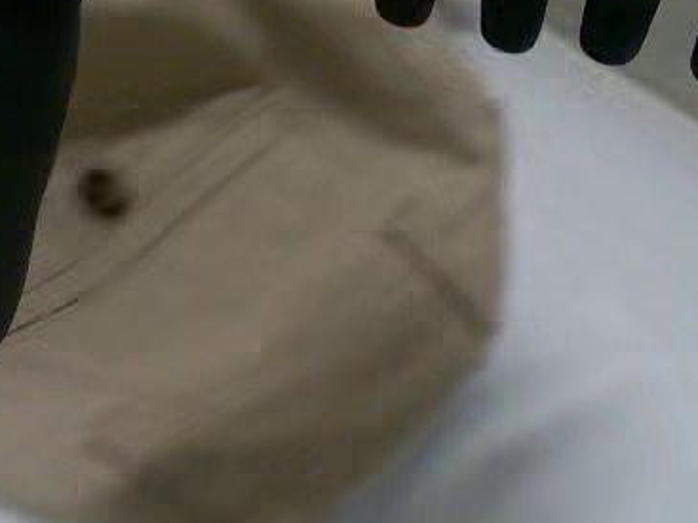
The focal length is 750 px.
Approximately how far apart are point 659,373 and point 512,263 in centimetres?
8.1

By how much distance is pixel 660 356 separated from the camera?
318 millimetres

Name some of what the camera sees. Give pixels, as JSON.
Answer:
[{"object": "tan garment", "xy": [231, 322]}]

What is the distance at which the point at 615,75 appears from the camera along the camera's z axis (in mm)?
745

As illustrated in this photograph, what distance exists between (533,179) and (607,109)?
227mm

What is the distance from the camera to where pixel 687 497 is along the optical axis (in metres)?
0.25

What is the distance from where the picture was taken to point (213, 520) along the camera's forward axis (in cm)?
20.4

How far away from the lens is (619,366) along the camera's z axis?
0.994 feet

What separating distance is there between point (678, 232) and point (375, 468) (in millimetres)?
293

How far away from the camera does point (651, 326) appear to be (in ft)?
1.11

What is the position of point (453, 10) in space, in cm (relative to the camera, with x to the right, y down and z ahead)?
(9.6, -22.8, 69.6)

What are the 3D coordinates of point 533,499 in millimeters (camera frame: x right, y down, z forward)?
(58, 75, 230)

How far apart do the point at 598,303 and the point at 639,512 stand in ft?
0.40

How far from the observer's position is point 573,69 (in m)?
0.70

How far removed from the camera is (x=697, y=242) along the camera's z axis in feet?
1.43
